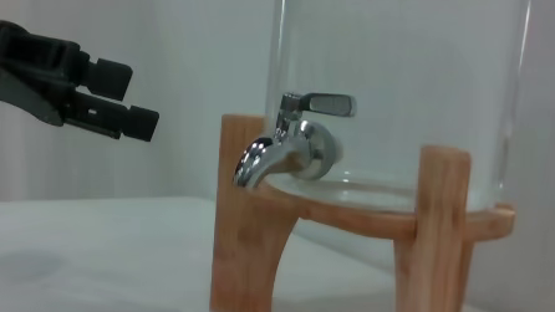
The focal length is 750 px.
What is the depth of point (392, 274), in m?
0.71
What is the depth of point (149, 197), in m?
1.04
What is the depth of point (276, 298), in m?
0.61
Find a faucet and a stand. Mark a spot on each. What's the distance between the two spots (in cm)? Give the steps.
Faucet: at (300, 149), depth ≈ 43.1 cm
Stand: at (436, 238), depth ≈ 40.3 cm
Offset across the image ≈ 8.5 cm
Depth offset = 43.1 - 40.3 = 2.8 cm
Distance = √(offset across the image² + depth offset²) = √(8.5² + 2.8²) = 8.9 cm
